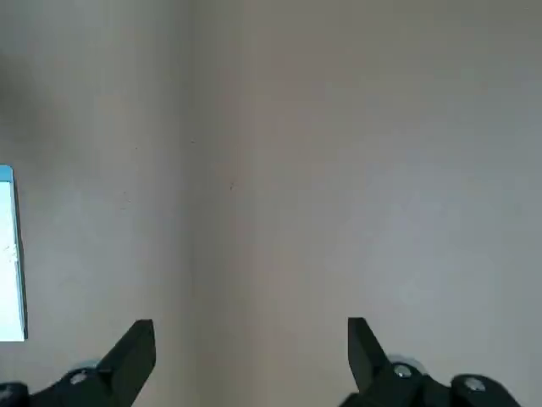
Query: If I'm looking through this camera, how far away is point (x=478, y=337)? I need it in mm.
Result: 617 millimetres from the camera.
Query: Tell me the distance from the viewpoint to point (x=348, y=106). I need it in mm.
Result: It's roughly 567 millimetres from the lens.
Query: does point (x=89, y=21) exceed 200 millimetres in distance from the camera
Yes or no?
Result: Yes
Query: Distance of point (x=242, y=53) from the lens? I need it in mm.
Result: Approximately 555 millimetres.
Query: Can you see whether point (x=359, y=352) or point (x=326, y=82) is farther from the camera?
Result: I think point (x=326, y=82).
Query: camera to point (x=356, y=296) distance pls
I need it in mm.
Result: Around 608 millimetres.
